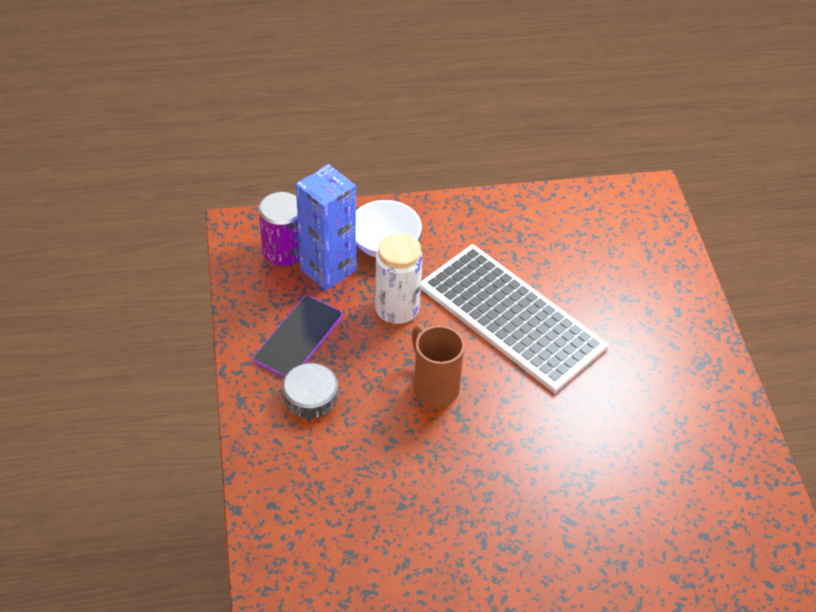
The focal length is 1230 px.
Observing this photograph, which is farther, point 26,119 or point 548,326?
point 26,119

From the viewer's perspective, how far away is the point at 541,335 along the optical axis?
1969mm

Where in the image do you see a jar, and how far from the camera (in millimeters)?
(398,278), 1904 millimeters

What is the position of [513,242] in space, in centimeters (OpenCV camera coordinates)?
(18.3, -11.0, 212.1)

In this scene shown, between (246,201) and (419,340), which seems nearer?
(419,340)

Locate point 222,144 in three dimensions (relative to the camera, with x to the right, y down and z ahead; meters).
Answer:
(-0.524, -0.455, 3.462)

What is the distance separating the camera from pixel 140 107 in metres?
3.553

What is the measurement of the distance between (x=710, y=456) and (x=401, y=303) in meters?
0.530

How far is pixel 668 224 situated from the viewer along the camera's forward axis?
2.161m

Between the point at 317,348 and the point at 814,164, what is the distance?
2.064 metres

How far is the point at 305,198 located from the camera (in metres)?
1.914

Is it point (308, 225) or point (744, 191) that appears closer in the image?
point (308, 225)

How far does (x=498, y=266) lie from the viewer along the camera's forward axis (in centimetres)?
206.6

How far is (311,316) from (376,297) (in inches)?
4.43

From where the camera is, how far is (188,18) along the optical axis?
3.828 metres

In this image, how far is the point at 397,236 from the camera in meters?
1.917

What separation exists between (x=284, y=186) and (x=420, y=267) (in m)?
1.512

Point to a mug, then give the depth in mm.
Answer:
(434, 375), 1832 mm

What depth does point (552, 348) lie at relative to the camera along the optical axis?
1953 millimetres
